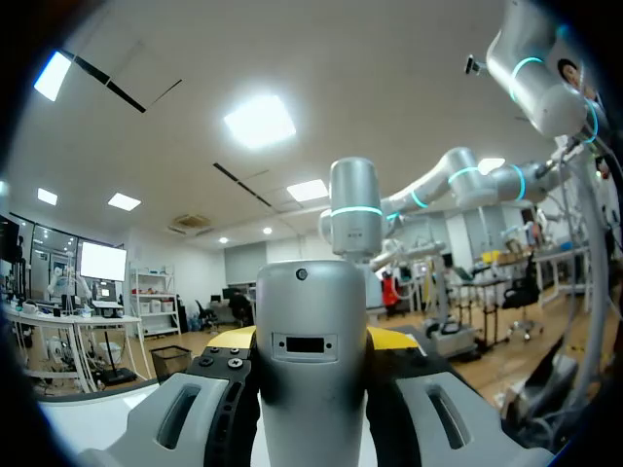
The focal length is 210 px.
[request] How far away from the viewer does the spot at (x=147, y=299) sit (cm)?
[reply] Approximately 332.5 cm.
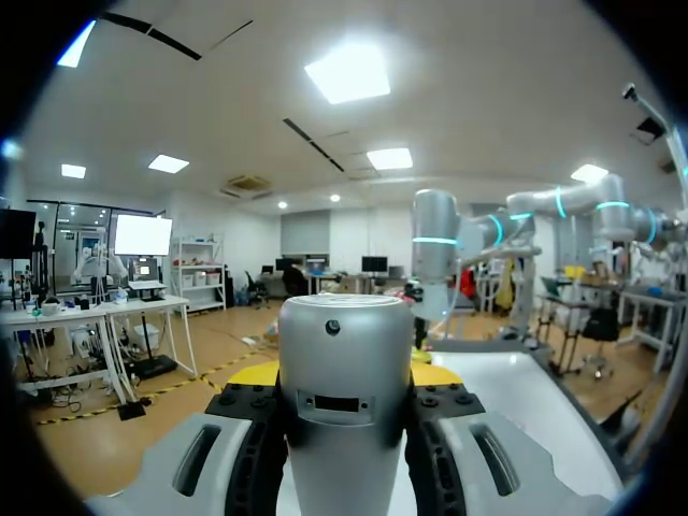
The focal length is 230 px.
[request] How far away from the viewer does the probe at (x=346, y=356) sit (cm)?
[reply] Approximately 6.8 cm.
